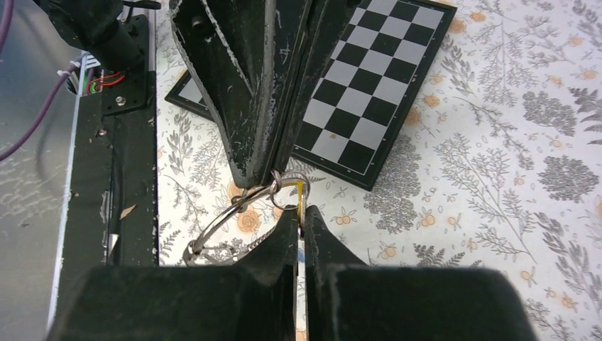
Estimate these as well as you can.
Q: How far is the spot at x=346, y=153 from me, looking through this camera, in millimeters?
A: 375
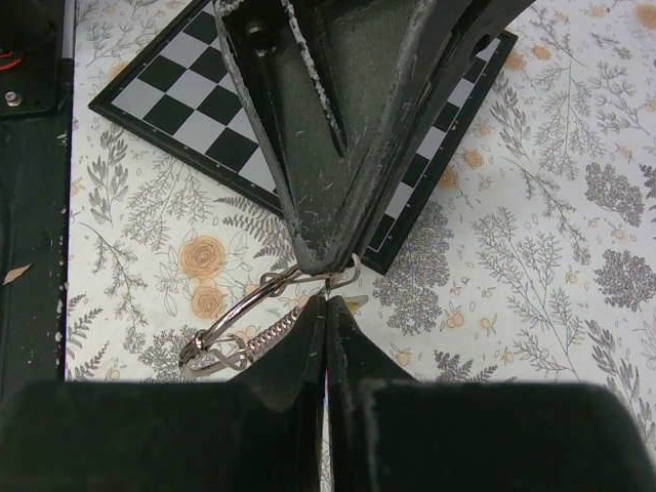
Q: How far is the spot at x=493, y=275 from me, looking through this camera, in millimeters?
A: 399
